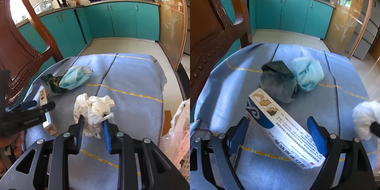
Q: depth of the carton at <280, 125>
[a] 211 mm [b] 850 mm [c] 424 mm [d] 105 mm
A: d
Q: For pixel <239, 66> and pixel <238, 120>, which is farther from the camera?
[a] pixel <238, 120> [b] pixel <239, 66>
A: b
Q: which is nearer, pixel <328, 58> or pixel <297, 114>
[a] pixel <328, 58> [b] pixel <297, 114>
A: b
Q: How far is pixel <201, 95> from where the picture was taken?
[a] 218 mm [b] 389 mm [c] 122 mm
A: c
Q: Could you check which is nearer to the camera, pixel <330, 132> or pixel <262, 59>?
[a] pixel <262, 59> [b] pixel <330, 132>
A: b
Q: Please estimate how far pixel <238, 120> lies from the carton at <280, 125>.
[a] 43 mm [b] 140 mm [c] 24 mm [d] 78 mm
A: d
Q: So how far is pixel <201, 95> from pixel <328, 58>?
[a] 358 mm [b] 749 mm
A: a
